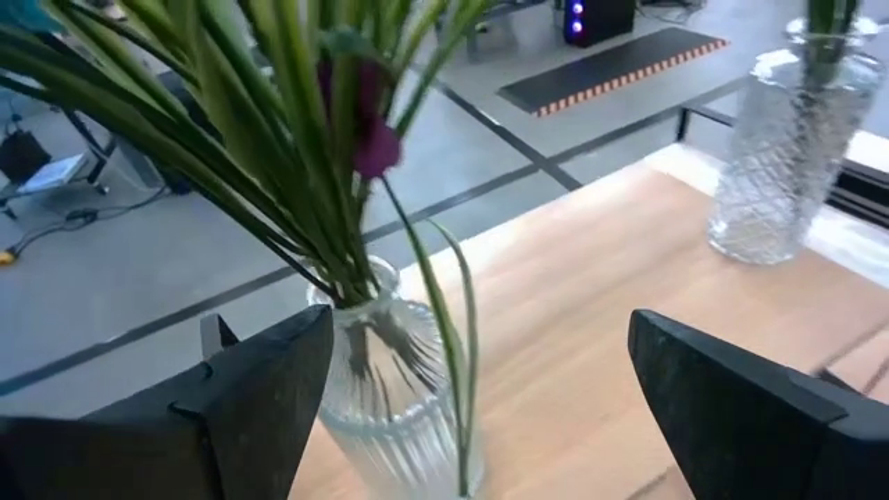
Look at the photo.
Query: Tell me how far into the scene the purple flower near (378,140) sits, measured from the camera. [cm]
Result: Estimated at 10.3 centimetres.
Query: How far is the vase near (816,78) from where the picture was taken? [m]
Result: That's 0.213 metres.
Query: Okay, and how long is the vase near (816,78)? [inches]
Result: My estimate is 5.1 inches.
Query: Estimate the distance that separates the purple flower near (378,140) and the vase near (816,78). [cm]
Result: Estimated: 22.9 centimetres.
